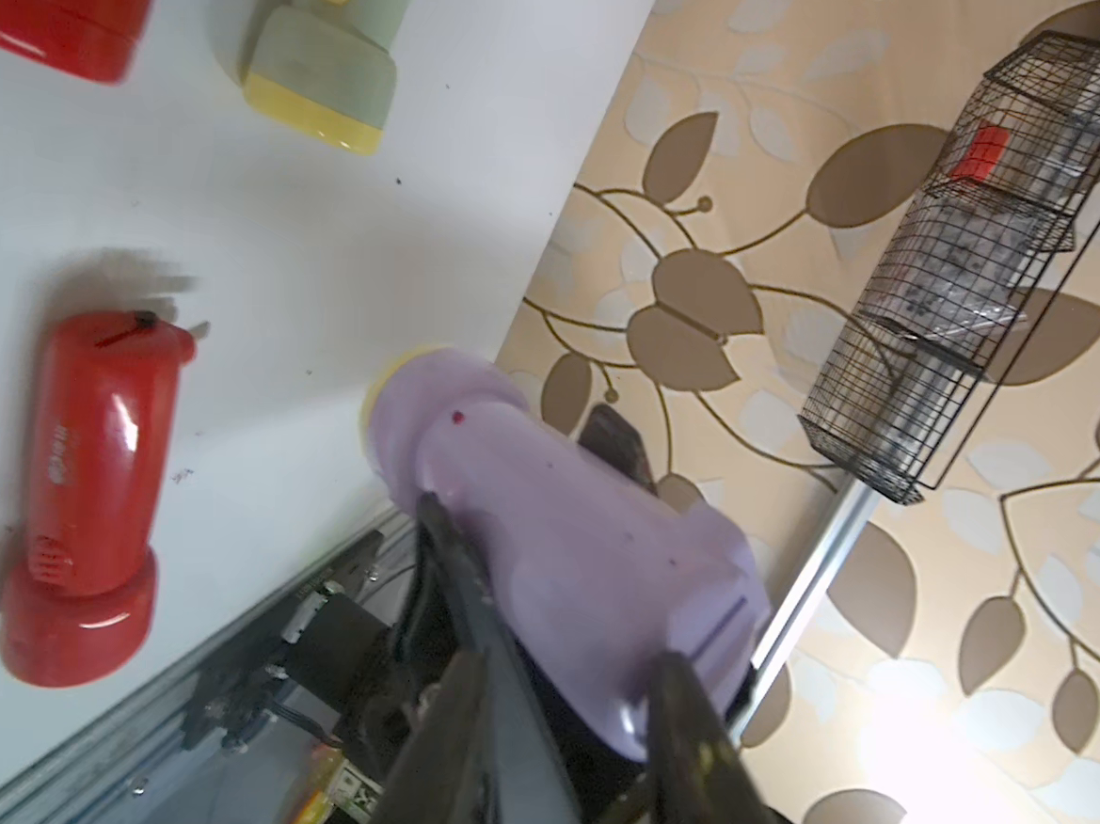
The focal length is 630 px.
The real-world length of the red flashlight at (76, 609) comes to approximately 12.4 centimeters.
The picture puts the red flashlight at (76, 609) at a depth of 21.2 centimeters.
